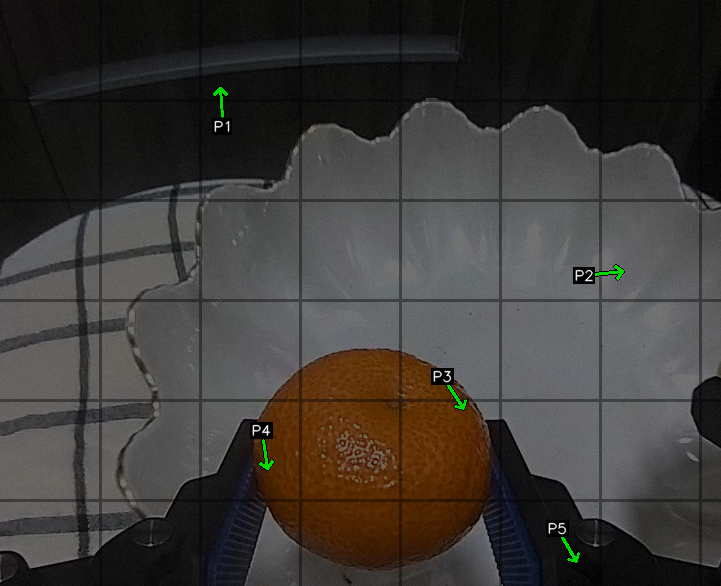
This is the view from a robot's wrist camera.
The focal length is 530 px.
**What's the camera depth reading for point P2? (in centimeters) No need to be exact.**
26 centimetres

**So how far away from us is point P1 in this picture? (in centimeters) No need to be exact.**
64 centimetres

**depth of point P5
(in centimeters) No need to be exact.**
7 centimetres

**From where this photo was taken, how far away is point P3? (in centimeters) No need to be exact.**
10 centimetres

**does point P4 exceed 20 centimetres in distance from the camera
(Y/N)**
N

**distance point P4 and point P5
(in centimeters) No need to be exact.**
6 centimetres

